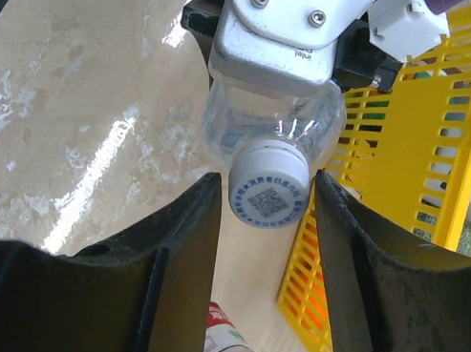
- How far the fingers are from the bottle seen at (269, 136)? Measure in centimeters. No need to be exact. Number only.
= 2
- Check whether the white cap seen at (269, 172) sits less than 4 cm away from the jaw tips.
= yes
